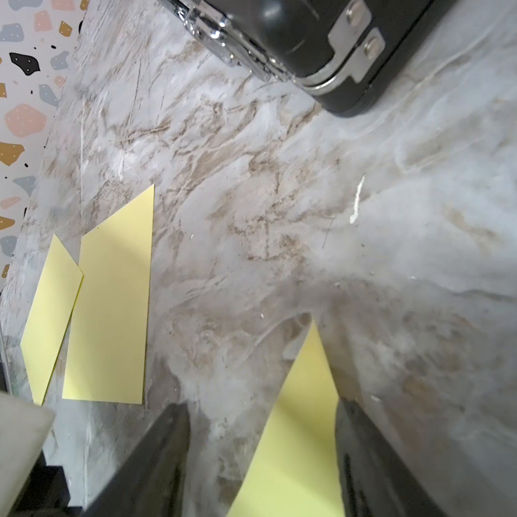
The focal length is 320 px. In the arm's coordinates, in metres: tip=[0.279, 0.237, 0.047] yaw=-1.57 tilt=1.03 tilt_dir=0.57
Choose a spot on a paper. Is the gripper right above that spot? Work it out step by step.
Paper: at (107, 342)
Going straight down, the gripper lands at: (321, 408)
Gap right in the image ≈ -0.195 m
Gap up in the image ≈ 0.027 m
Image right, in the arm's axes = (cos(yaw), sin(yaw)) = (cos(-1.57), sin(-1.57)) = (0.001, -1.000)
Image up, in the arm's axes = (-sin(yaw), cos(yaw)) = (1.000, 0.001)
Move = gap right * image right + gap up * image up = -0.195 * (0.001, -1.000) + 0.027 * (1.000, 0.001) = (0.027, 0.195) m
New position = tip + move = (0.279, 0.237) + (0.027, 0.195) = (0.306, 0.432) m
Length of the move = sqrt(0.027^2 + 0.195^2) = 0.197 m
Lined up (within 0.02 m)? 0.197 >= 0.02, so no
